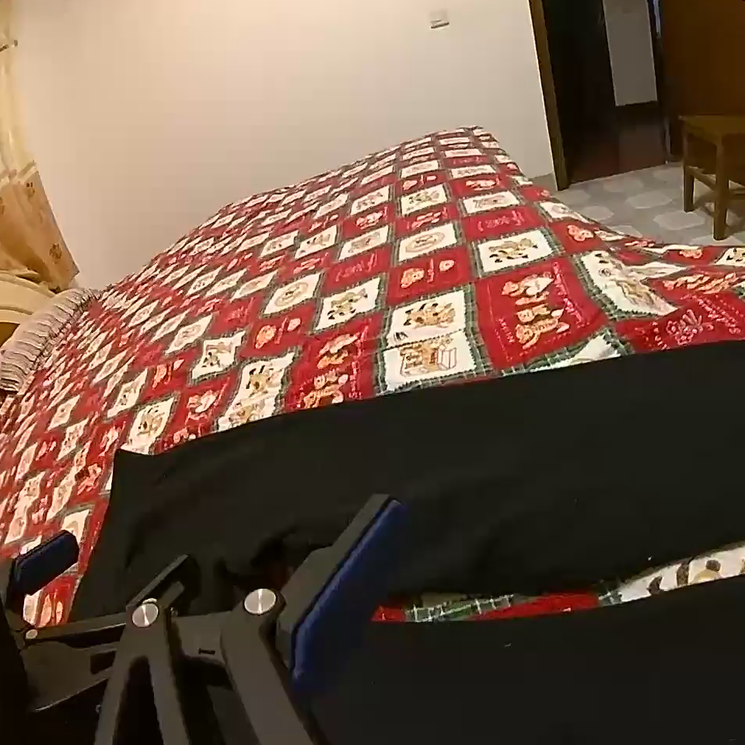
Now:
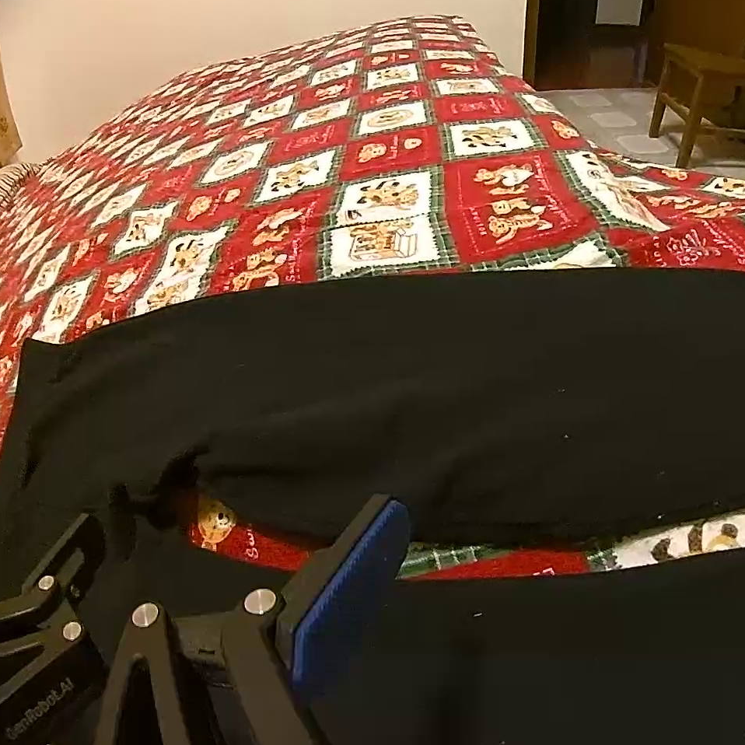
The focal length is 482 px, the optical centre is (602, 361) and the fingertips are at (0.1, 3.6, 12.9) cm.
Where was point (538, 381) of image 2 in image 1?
[556, 460]
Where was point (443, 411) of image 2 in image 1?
[482, 491]
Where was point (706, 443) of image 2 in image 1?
[694, 495]
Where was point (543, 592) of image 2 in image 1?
[564, 623]
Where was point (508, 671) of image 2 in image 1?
[531, 687]
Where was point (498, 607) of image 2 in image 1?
[526, 638]
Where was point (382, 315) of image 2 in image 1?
[430, 420]
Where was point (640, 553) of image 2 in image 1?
[639, 589]
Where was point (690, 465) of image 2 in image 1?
[678, 514]
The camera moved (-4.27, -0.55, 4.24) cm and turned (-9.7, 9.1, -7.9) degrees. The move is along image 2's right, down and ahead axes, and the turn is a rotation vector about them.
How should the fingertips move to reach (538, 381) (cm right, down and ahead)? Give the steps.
Match in image 1: (556, 460)
Lens distortion: small
Without the rotation = (556, 460) rotated by (9.7, -9.1, 7.9) degrees = (471, 366)
Shift in x = 471 − 538 = -67 px
Pixels from centre = 471 − 602 = -131 px
Depth = (focal length × move right − pixels from centre × move ahead) / shift = (482 × (-4.27) − (-131) × 4.24) / (-67) = (-2058.14 − (-555.44)) / (-67) = -1502.7 / (-67) = 22.4 cm
Right of the camera = (x − centre x) × depth / focal length = (538 − 602) × 22.4 / 482 = -3.0 cm
Down from the camera = (y − centre y) × depth / focal length = (381 − 361) × 22.4 / 482 = 0.9 cm
From the fingertips = (right, down, depth) − fingertips = (-3.0, 0.9, 22.4) − (0.1, 3.6, 12.9) = (-3.1, -2.7, 9.5) cm
Between the fingers? no
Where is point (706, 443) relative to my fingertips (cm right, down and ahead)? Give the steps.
Match in image 1: (694, 495)
Lens distortion: small
Without the rotation = (694, 495) rotated by (9.7, -9.1, 7.9) degrees = (602, 415)
Shift in x = 602 − 706 = -104 px
Pixels from centre = 602 − 602 = 0 px
Depth = (focal length × move right − pixels from centre × move ahead) / shift = (482 × (-4.27) − 0 × 4.24) / (-104) = (-2058.14 − 0) / (-104) = -2058.14 / (-104) = 19.8 cm
Right of the camera ≈ 4.4 cm
Down from the camera ≈ 3.5 cm
From the fingertips = (right, down, depth) − fingertips = (4.4, 3.5, 19.8) − (0.1, 3.6, 12.9) = (4.3, -0.1, 6.9) cm
Between the fingers? no
